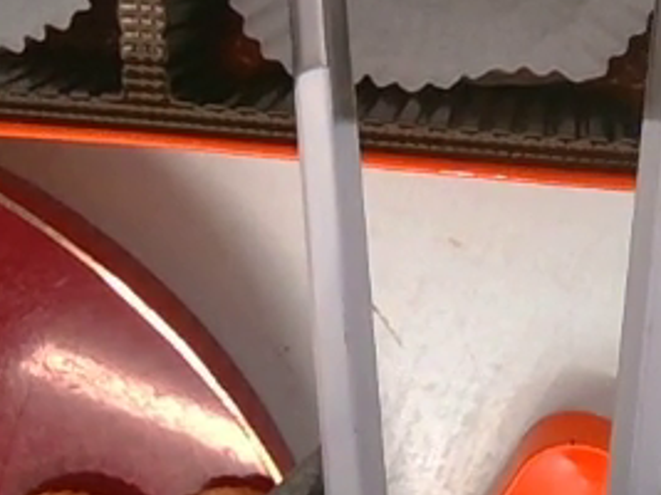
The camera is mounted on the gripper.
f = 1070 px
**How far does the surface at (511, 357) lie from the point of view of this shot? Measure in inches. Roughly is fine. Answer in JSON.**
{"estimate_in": 10}

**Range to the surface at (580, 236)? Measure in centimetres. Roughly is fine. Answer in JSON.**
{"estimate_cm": 24}

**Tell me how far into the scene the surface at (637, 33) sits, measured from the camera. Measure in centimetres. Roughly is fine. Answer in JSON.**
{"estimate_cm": 21}

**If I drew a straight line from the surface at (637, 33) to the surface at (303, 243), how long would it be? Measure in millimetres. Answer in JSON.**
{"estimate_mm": 94}

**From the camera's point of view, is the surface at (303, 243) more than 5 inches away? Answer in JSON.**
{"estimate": true}

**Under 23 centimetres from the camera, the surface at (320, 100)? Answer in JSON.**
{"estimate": true}

